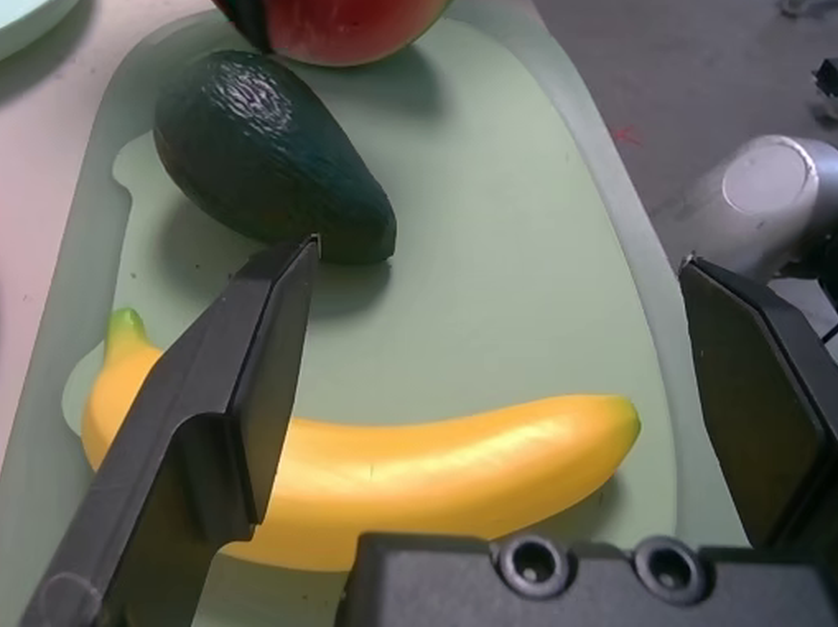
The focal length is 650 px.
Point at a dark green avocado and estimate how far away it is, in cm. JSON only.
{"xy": [246, 140], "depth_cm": 20.8}
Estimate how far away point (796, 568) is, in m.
0.060
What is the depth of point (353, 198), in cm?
21.6
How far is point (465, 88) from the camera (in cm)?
30.5
